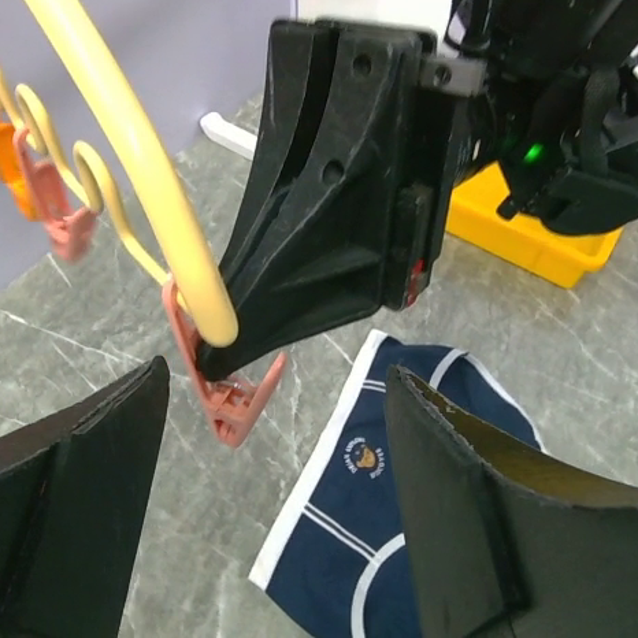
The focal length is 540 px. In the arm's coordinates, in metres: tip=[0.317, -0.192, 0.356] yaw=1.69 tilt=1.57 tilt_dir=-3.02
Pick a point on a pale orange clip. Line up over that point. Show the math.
Pale orange clip: at (233, 401)
Going straight down, the gripper lands at: (289, 614)
Offset right in the image ~ -0.016 m
Offset up in the image ~ 0.012 m
Image right, in the arm's axes = (cos(yaw), sin(yaw)) = (cos(1.69), sin(1.69)) = (-0.119, 0.993)
Image up, in the arm's axes = (-sin(yaw), cos(yaw)) = (-0.993, -0.119)
Move = offset right * image right + offset up * image up = -0.016 * (-0.119, 0.993) + 0.012 * (-0.993, -0.119) = (-0.010, -0.017) m
Target = tip + move = (0.317, -0.192) + (-0.010, -0.017) = (0.307, -0.209) m
Length of the move = sqrt((-0.010)**2 + (-0.017)**2) = 0.01972 m
Lined up to begin with (within 0.02 m)? 0.01972 < 0.02, so yes
